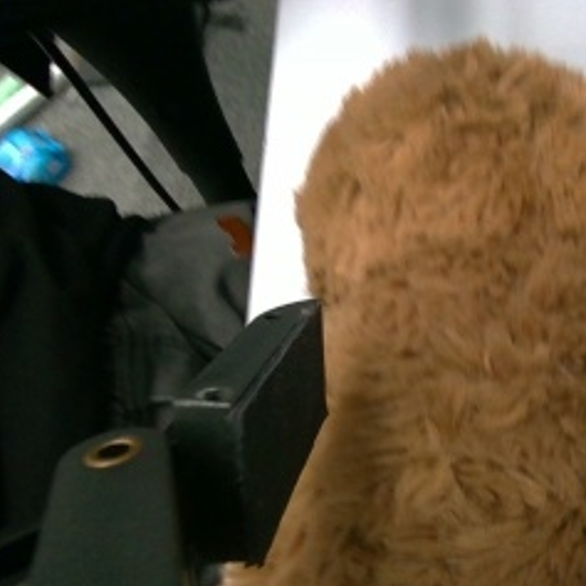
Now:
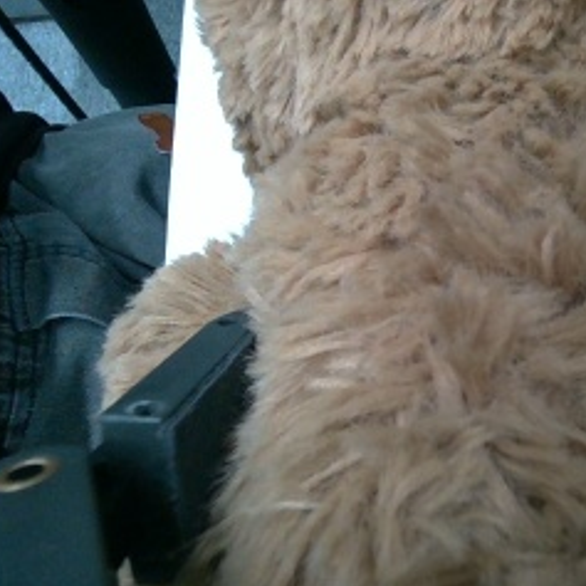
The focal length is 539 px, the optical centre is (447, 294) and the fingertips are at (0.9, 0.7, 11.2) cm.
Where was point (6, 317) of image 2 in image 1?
[119, 399]
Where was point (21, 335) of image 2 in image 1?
[128, 413]
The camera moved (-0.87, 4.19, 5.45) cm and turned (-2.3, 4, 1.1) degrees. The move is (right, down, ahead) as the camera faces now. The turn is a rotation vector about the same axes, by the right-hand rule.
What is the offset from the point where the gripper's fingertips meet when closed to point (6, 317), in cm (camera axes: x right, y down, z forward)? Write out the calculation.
Match in image 1: (119, 399)
Lens distortion: small
With the camera's turn undone = (119, 399) rotated by (2.3, -4, -1.1) degrees = (70, 388)
Disparity in y = 388 - 317 = 71 px
Pixels from centre = 388 - 294 = 94 px
Depth = (focal length * move down - pixels from centre * move ahead) / disparity = (539 * 4.19 - 94 * 5.45) / 71 = (2258.41 - 512.3) / 71 = 1746.11 / 71 = 24.6 cm
Right of the camera ≈ -20.4 cm
Down from the camera ≈ 1.1 cm
Offset = (right, down, depth) - fingertips = (-20.4, 1.1, 24.6) - (0.9, 0.7, 11.2) = (-21.3, 0.4, 13.4) cm
Between the fingers? no
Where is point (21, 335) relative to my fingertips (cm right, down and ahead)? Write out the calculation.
Match in image 1: (128, 413)
Lens distortion: small
With the camera's turn undone = (128, 413) rotated by (2.3, -4, -1.1) degrees = (80, 402)
Disparity in y = 402 - 335 = 67 px
Pixels from centre = 402 - 294 = 108 px
Depth = (focal length * move down - pixels from centre * move ahead) / disparity = (539 * 4.19 - 108 * 5.45) / 67 = (2258.41 - 588.6) / 67 = 1669.81 / 67 = 24.9 cm
Right of the camera ≈ -19.9 cm
Down from the camera ≈ 1.9 cm
Offset = (right, down, depth) - fingertips = (-19.9, 1.9, 24.9) - (0.9, 0.7, 11.2) = (-20.8, 1.2, 13.7) cm
Between the fingers? no
